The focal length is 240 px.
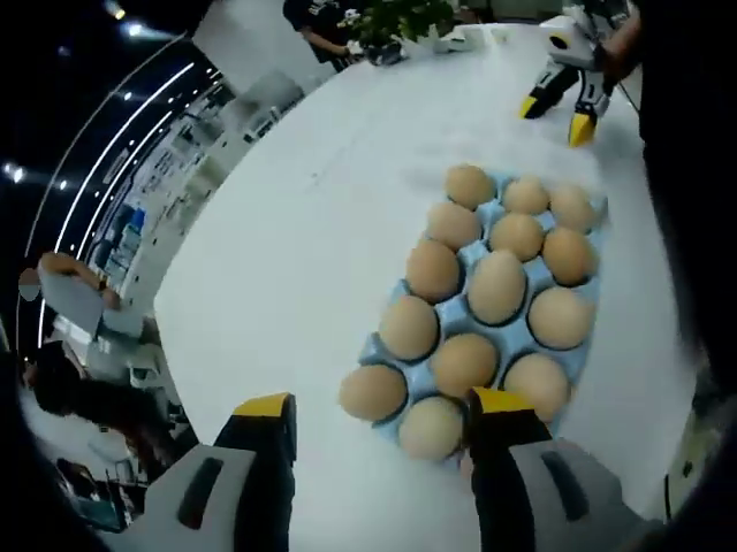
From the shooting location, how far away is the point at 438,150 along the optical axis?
253mm

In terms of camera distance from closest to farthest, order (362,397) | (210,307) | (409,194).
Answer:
(362,397) < (409,194) < (210,307)

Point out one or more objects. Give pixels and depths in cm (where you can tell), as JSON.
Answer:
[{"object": "potted plant", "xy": [397, 22]}, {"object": "blue egg tray", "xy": [374, 347], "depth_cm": 17.2}, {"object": "white table", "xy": [289, 242], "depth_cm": 33.9}]

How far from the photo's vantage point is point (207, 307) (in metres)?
0.373

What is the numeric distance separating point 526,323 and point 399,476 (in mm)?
152

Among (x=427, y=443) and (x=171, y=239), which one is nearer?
(x=427, y=443)

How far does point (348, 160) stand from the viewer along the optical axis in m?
0.380

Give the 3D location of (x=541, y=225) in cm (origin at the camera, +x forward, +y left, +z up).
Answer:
(15.4, -12.7, 4.2)

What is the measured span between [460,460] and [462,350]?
72 millimetres

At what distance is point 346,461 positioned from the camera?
0.169 m

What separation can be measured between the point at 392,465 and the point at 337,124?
0.627 metres

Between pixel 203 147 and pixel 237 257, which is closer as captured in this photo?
pixel 237 257

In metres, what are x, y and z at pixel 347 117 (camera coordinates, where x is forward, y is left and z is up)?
(0.495, 0.071, 0.394)

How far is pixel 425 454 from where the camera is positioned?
116 mm

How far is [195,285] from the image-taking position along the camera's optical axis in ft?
1.459

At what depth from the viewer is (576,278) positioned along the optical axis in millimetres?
126

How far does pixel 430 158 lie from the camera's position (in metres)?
0.251

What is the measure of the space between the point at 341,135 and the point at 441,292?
1.453 ft
